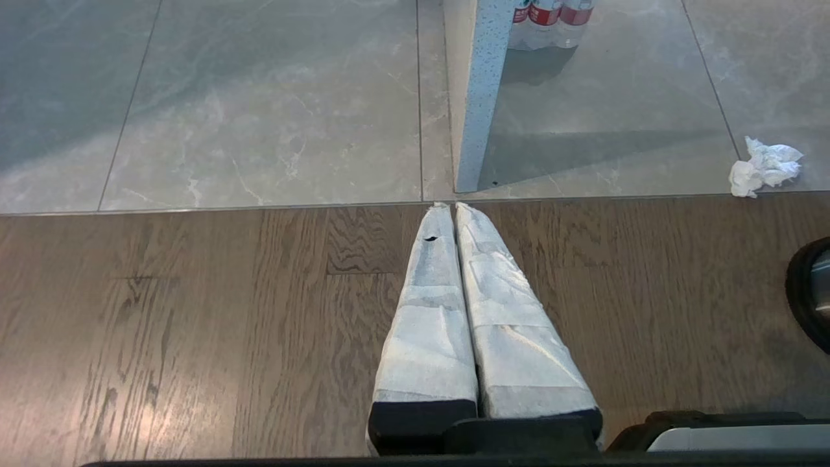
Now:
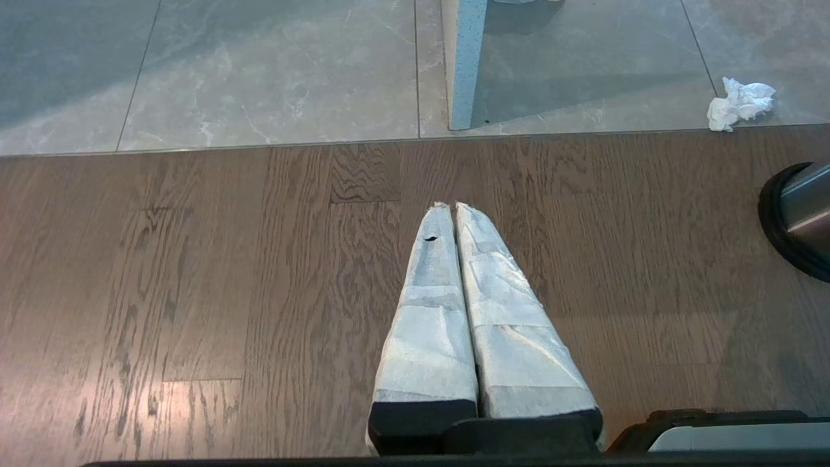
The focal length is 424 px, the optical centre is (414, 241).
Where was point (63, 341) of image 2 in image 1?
[32, 431]
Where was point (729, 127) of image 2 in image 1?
[752, 193]
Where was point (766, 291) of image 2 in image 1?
[796, 382]
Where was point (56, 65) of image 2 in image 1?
[37, 112]
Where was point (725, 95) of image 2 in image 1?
[748, 156]
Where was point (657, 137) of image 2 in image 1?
[676, 202]
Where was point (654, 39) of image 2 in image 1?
[671, 91]
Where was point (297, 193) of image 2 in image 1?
[291, 262]
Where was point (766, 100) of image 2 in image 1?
[793, 165]
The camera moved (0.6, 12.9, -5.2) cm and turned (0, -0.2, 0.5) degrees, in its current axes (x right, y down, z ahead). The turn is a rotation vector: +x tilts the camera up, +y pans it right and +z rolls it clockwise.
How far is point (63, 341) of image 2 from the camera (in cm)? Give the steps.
In image 1: (32, 431)
Lens distortion: small
Without the rotation = (32, 431) rotated by (0, 0.2, -0.5) degrees = (36, 434)
Parallax in y = 434 - 341 = 93 px
Pixels from centre = 434 - 241 = 193 px
Depth = (focal length × move down - pixels from centre × move ahead) / parallax = (424 × 12.9 - 193 × (-5.2)) / 93 = (5469.6 - (-1003.6)) / 93 = 6473.2 / 93 = 69.6 cm
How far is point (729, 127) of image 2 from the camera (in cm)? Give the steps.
In image 1: (752, 193)
Lens distortion: small
Without the rotation = (752, 193) rotated by (0, 0.2, -0.5) degrees = (754, 190)
Parallax in y = 190 - 127 = 63 px
Pixels from centre = 190 - 241 = -51 px
Depth = (focal length × move down - pixels from centre × move ahead) / parallax = (424 × 12.9 - (-51) × (-5.2)) / 63 = (5469.6 - 265.2) / 63 = 5204.4 / 63 = 82.6 cm
